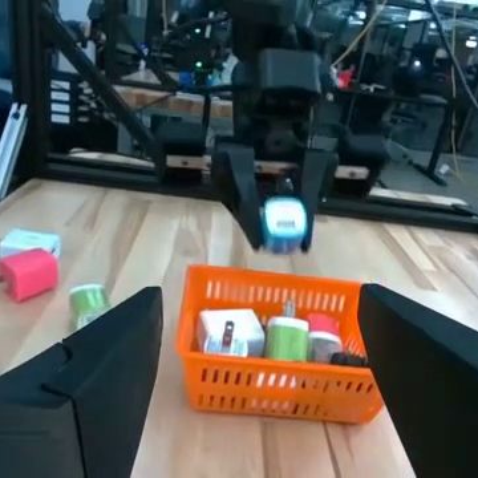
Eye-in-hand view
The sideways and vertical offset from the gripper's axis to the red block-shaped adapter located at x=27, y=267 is 0.184 meters left and 0.100 meters down.
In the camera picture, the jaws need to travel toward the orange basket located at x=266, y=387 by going down.
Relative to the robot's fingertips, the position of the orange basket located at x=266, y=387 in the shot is lower.
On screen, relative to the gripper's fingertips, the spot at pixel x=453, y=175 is higher.
